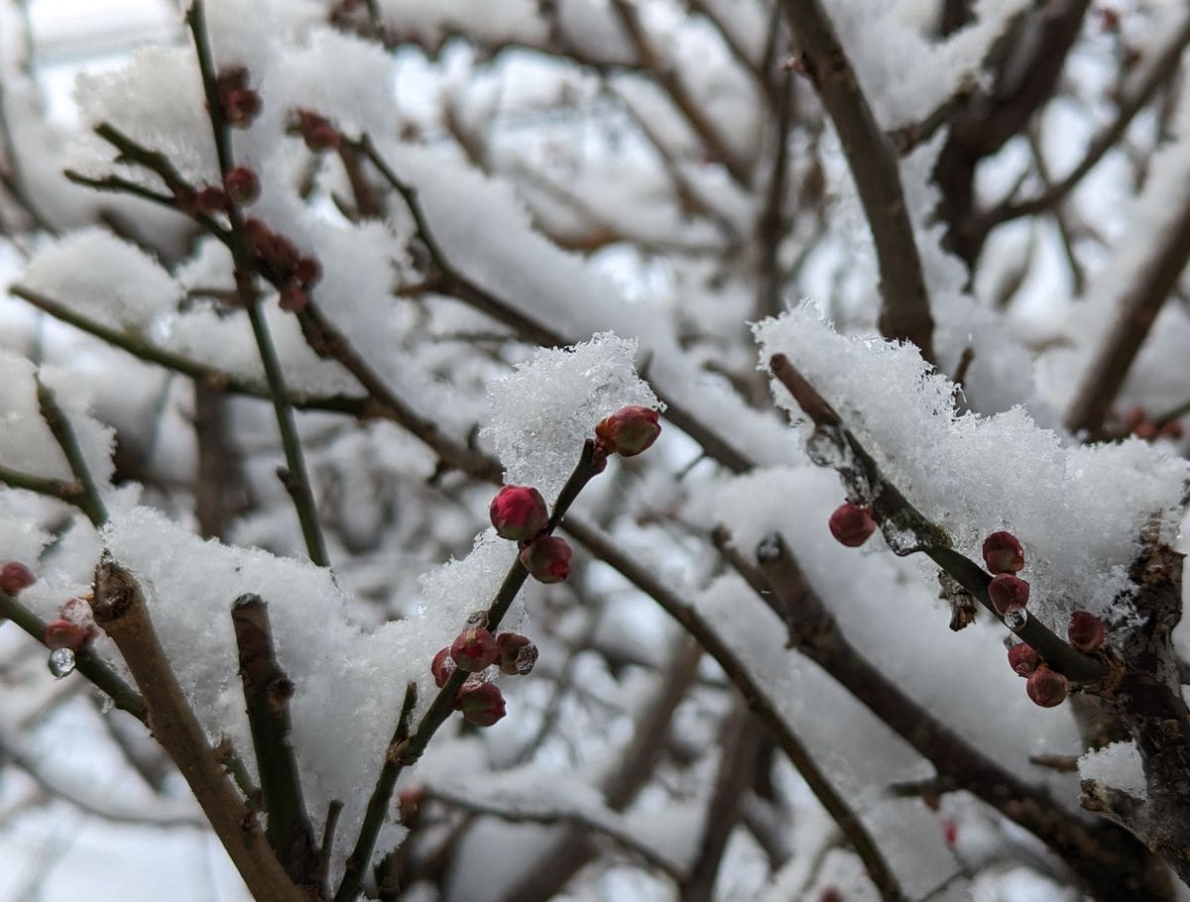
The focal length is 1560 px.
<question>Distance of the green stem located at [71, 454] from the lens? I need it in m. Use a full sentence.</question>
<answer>In this image, the depth of the green stem located at [71, 454] is roughly 0.220 meters.</answer>
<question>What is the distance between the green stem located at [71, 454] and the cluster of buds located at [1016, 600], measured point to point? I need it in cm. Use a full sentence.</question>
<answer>A string stretched from the green stem located at [71, 454] to the cluster of buds located at [1016, 600] would measure 13.2 centimeters.</answer>
